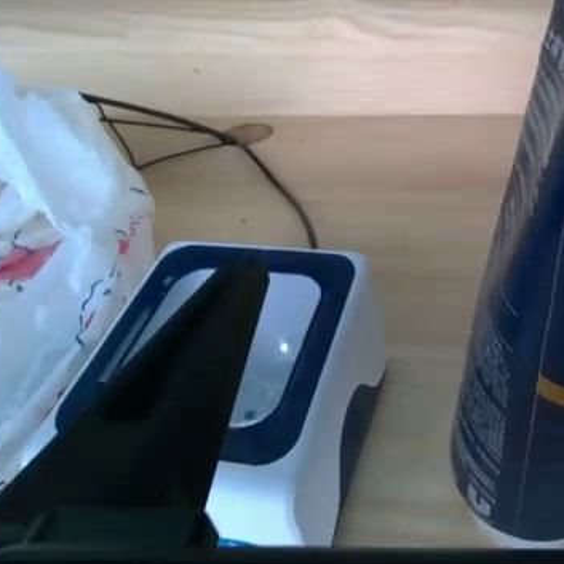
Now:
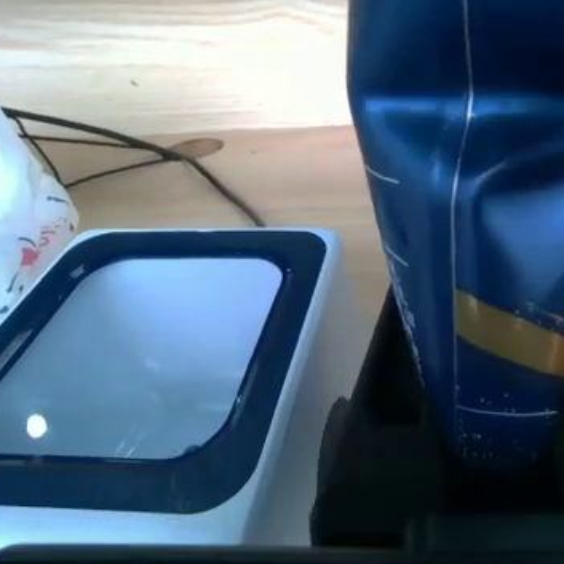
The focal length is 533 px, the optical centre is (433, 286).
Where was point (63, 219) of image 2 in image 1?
[144, 210]
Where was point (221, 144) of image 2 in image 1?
[271, 130]
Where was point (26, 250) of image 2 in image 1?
[121, 240]
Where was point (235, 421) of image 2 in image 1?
[284, 404]
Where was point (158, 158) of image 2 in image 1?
[217, 143]
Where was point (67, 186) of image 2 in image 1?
[141, 168]
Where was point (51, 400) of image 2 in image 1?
hidden
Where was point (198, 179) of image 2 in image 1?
[251, 166]
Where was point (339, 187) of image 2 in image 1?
[374, 183]
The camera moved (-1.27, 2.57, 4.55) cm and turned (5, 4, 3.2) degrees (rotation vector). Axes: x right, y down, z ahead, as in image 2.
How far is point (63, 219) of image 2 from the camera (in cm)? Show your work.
Match in image 1: (144, 210)
Lens distortion: small
With the camera's turn undone = (144, 210) rotated by (-5, -4, -3.2) degrees = (94, 273)
Shift in y = 273 - 219 = 54 px
Pixels from centre = 273 - 286 = -13 px
Depth = (focal length * move down - pixels from centre * move ahead) / shift = (533 * 2.57 - (-13) * 4.55) / 54 = (1369.81 - (-59.15)) / 54 = 1428.96 / 54 = 26.5 cm
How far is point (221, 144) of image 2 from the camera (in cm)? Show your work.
Match in image 1: (271, 130)
Lens distortion: small
With the camera's turn undone = (271, 130) rotated by (-5, -4, -3.2) degrees = (226, 186)
Shift in y = 186 - 144 = 42 px
Pixels from centre = 186 - 286 = -100 px
Depth = (focal length * move down - pixels from centre * move ahead) / shift = (533 * 2.57 - (-100) * 4.55) / 42 = (1369.81 - (-455)) / 42 = 1824.81 / 42 = 43.4 cm
